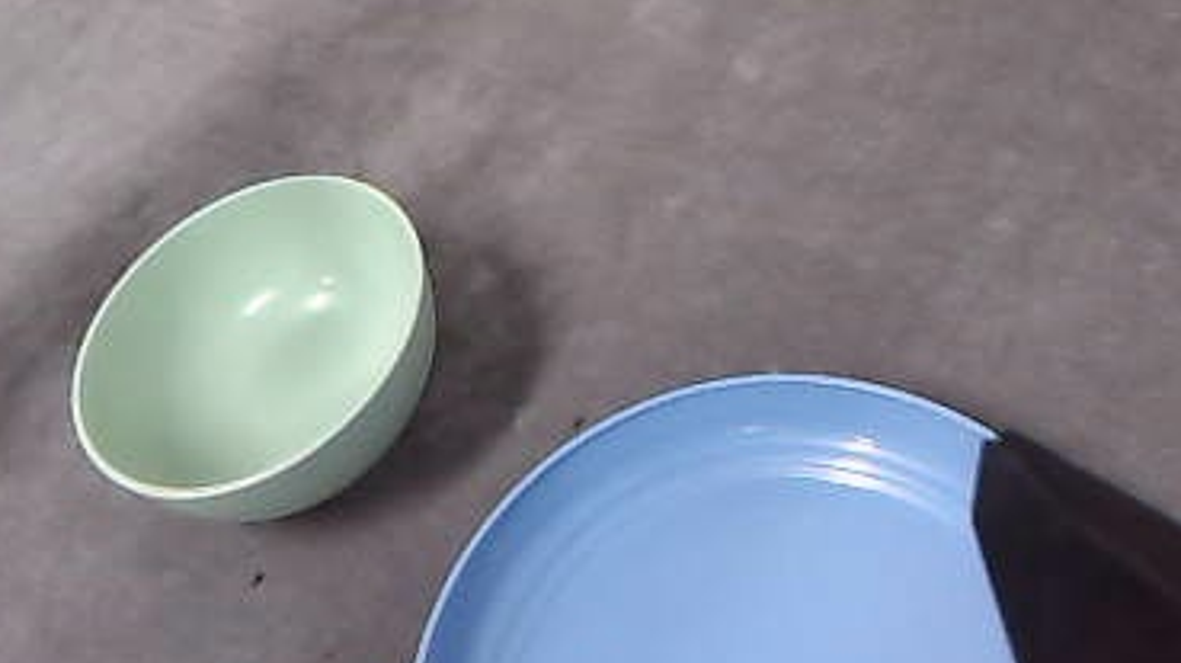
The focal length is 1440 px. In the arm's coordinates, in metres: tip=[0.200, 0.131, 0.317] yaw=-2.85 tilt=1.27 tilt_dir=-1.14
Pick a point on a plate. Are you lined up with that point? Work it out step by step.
Plate: pixel (756, 658)
Spot straight below the gripper: below the picture
Error right in the picture ≈ -0.024 m
Error up in the picture ≈ 0.142 m
Picture right, in the arm's axes = (cos(yaw), sin(yaw)) = (cos(-2.85), sin(-2.85)) = (-0.958, -0.287)
Picture up, in the arm's axes = (-sin(yaw), cos(yaw)) = (0.287, -0.958)
Move = error right × picture right + error up × picture up = -0.024 × (-0.958, -0.287) + 0.142 × (0.287, -0.958) = (0.064, -0.129) m
New position = tip + move = (0.200, 0.131) + (0.064, -0.129) = (0.264, 0.002) m
Distance to move = √(0.064² + (-0.129)²) = 0.144 m
Lined up (within 0.02 m)? 0.144 ≥ 0.02, so no
